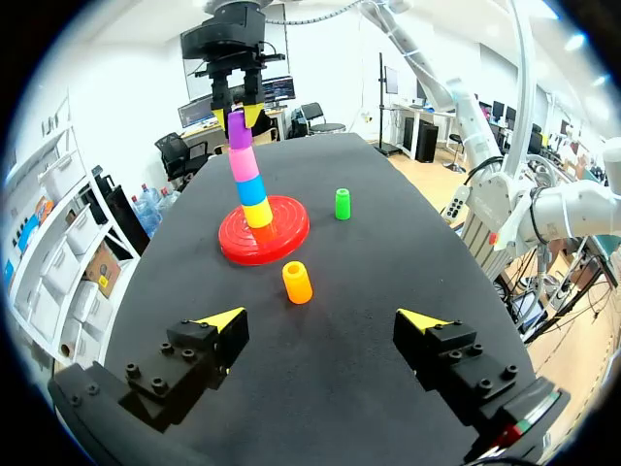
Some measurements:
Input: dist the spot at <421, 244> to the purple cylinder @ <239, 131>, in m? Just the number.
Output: 0.333
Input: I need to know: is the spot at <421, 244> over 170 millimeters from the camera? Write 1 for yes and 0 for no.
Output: 1
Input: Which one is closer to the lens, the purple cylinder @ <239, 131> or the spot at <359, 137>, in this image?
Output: purple cylinder @ <239, 131>
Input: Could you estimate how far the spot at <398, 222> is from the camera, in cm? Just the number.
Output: 36.1
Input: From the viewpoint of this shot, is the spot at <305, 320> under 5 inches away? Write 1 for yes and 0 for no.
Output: 0
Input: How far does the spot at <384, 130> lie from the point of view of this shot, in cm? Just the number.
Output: 299.7
